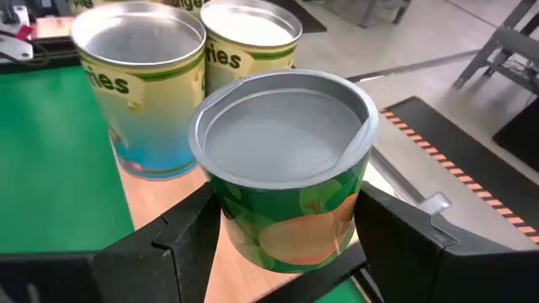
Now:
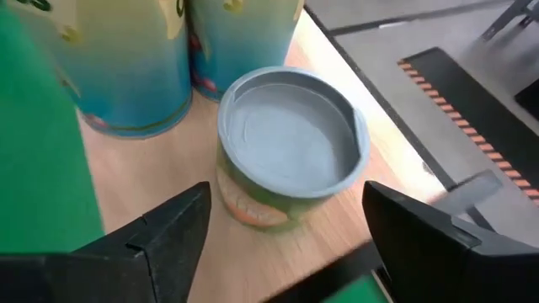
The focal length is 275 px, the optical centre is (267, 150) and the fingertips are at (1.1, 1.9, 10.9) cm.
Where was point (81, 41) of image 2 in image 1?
[142, 110]
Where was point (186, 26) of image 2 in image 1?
[204, 96]
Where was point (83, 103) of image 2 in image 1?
[129, 153]
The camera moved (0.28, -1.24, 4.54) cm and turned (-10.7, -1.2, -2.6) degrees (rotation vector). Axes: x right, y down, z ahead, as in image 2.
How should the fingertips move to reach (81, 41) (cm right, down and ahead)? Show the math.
Same point in image 1: (142, 110)
Lens distortion: small
Corrected for the turn = (142, 110) rotated by (10.7, 1.2, 2.6) degrees = (146, 50)
Shift in x = 146 - 81 = 65 px
Pixels from centre = 146 - 267 = -121 px
Depth = (focal length × move right - pixels from centre × move ahead) / shift = (275 × 0.28 - (-121) × 4.54) / 65 = (77 - (-549.34)) / 65 = 626.34 / 65 = 9.6 cm
Right of the camera = (x - centre x) × depth / focal length = (81 - 267) × 9.6 / 275 = -6.5 cm
Down from the camera = (y - centre y) × depth / focal length = (41 - 150) × 9.6 / 275 = -3.8 cm
From the fingertips = (right, down, depth) - fingertips = (-6.5, -3.8, 9.6) - (1.1, 1.9, 10.9) = (-7.6, -5.7, -1.3) cm
Between the fingers? no
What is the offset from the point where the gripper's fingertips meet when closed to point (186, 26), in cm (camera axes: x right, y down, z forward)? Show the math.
Same point in image 1: (204, 96)
Lens distortion: small
Corrected for the turn = (204, 96) rotated by (10.7, 1.2, 2.6) degrees = (210, 37)
Shift in x = 210 - 186 = 24 px
Pixels from centre = 210 - 267 = -57 px
Depth = (focal length × move right - pixels from centre × move ahead) / shift = (275 × 0.28 - (-57) × 4.54) / 24 = (77 - (-258.78)) / 24 = 335.78 / 24 = 14.0 cm
Right of the camera = (x - centre x) × depth / focal length = (186 - 267) × 14.0 / 275 = -4.1 cm
Down from the camera = (y - centre y) × depth / focal length = (26 - 150) × 14.0 / 275 = -6.3 cm
From the fingertips = (right, down, depth) - fingertips = (-4.1, -6.3, 14.0) - (1.1, 1.9, 10.9) = (-5.2, -8.2, 3.1) cm
Between the fingers? no
